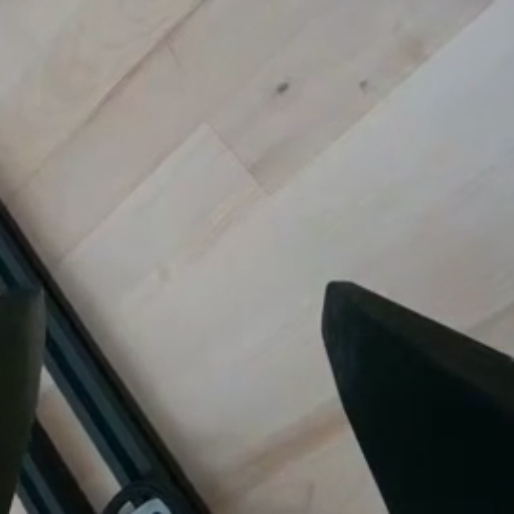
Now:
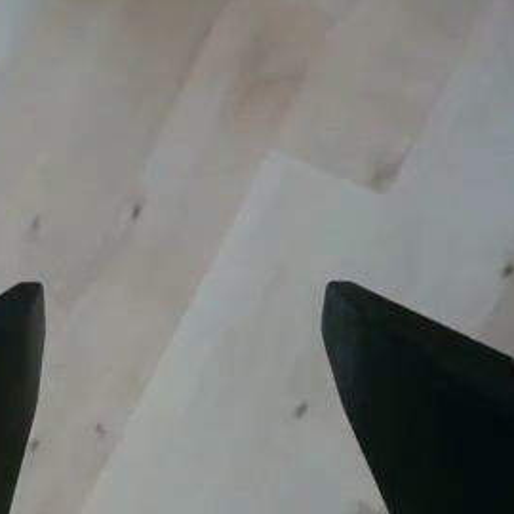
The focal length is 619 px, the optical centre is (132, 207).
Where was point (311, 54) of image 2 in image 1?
out of view
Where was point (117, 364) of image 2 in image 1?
[408, 26]
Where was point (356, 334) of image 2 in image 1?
on the gripper
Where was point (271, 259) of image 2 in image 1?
out of view
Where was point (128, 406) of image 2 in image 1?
[407, 69]
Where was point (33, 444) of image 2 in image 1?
[283, 87]
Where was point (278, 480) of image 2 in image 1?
out of view
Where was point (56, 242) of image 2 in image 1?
out of view
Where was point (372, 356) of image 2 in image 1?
on the gripper
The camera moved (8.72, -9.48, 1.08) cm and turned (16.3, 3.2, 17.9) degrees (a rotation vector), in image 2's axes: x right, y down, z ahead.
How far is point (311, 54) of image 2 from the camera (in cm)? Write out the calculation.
In image 1: out of view, so can't triangulate
Estimated depth ≈ 24.1 cm
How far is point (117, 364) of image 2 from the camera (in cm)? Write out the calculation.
In image 1: (408, 26)
Lens distortion: small
Without the rotation = (408, 26) rotated by (-16.3, -3.2, -17.9) degrees = (317, 142)
Parallax in y = 142 − 364 = -222 px
Pixels from centre = 142 − 207 = -65 px
Depth = (focal length × move down − pixels from centre × move ahead) ÷ parallax = (619 × (-9.48) − (-65) × 1.08) ÷ (-222) = (-5868.12 − (-70.2)) ÷ (-222) = -5797.92 ÷ (-222) = 26.1 cm
